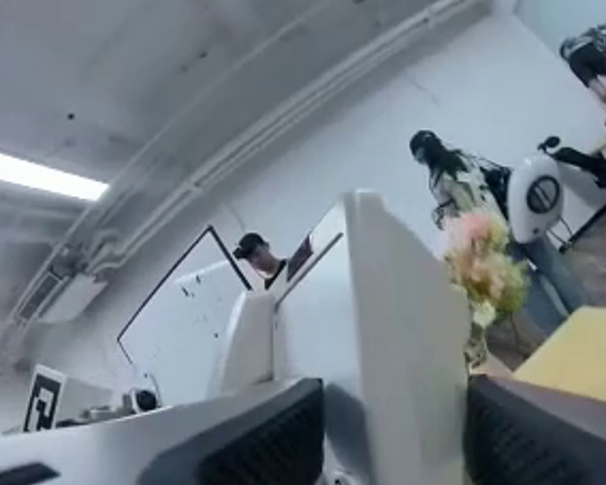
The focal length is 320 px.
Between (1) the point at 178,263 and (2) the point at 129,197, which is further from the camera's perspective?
(2) the point at 129,197

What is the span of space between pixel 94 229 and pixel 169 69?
194.6cm

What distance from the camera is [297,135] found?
3689 millimetres

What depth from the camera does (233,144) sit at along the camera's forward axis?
316.9 cm

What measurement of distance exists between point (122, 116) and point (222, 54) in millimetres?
1288

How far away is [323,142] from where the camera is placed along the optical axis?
358.6cm

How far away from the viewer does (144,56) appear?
293.8 centimetres

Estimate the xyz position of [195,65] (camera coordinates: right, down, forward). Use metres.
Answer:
(-1.260, -1.897, 3.347)

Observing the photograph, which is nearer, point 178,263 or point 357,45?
point 178,263

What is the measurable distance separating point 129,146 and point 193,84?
106.7 cm

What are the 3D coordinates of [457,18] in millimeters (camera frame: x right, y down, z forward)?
(1776, -2821, 3167)

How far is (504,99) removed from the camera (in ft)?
9.574

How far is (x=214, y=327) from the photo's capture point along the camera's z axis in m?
1.754

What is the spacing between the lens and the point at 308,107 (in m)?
3.188

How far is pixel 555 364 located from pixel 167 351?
2.004 m

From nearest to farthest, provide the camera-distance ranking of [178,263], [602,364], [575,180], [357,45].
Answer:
[602,364] → [178,263] → [575,180] → [357,45]

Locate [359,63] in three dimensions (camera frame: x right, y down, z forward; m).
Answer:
(0.496, -1.801, 2.948)

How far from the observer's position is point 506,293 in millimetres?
326

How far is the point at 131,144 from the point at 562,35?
507.3cm

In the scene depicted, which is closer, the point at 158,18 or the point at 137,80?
the point at 158,18

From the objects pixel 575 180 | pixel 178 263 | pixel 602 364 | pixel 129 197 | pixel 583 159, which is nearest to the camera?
pixel 602 364

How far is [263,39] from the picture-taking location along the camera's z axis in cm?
349.7

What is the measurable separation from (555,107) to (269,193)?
11.274 ft
